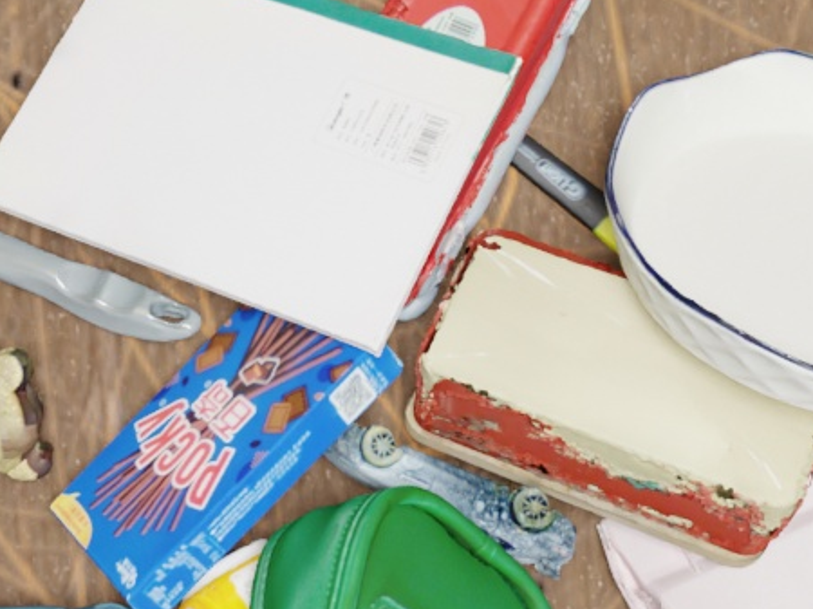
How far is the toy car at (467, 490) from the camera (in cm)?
73.7
